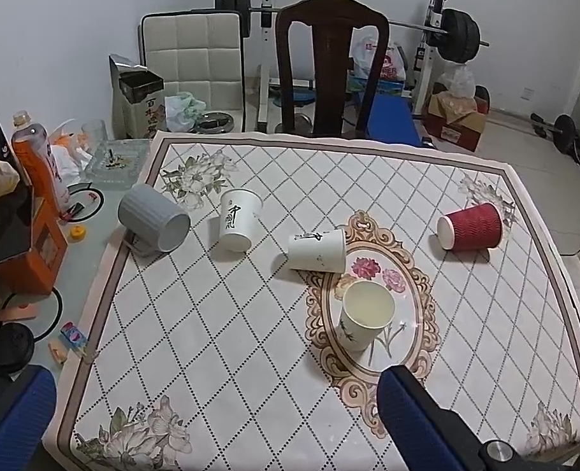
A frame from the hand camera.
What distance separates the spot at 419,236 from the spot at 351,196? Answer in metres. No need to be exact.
0.16 m
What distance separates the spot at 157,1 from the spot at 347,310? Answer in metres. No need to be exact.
1.68 m
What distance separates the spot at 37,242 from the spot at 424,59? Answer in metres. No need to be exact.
2.40 m
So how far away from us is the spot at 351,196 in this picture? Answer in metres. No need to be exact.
0.78 m
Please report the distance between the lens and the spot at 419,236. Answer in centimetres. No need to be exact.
73 cm
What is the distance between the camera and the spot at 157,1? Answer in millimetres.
1499 mm
